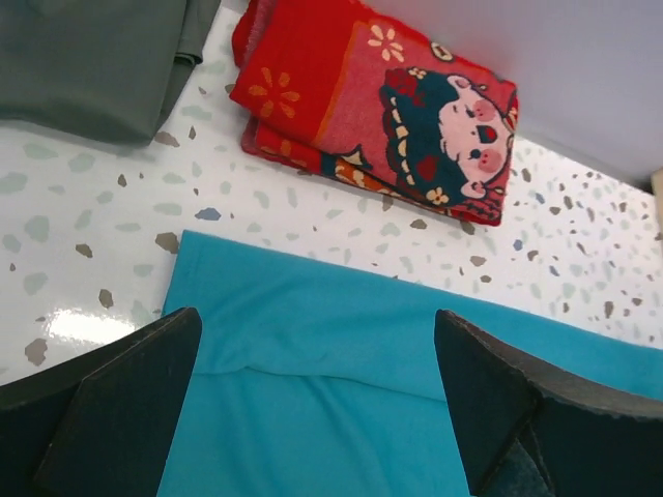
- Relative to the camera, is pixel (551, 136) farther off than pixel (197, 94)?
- yes
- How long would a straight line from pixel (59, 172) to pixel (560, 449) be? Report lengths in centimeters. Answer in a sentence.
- Between pixel (59, 172) and pixel (560, 449), the distance is 34.3 cm.
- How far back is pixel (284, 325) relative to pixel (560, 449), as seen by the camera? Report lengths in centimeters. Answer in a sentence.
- The depth gap between pixel (560, 449) and the farther pixel (284, 325) is 24.8 cm.
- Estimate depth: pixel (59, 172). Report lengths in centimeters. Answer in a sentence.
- The camera is separated from pixel (59, 172) by 29.2 cm.
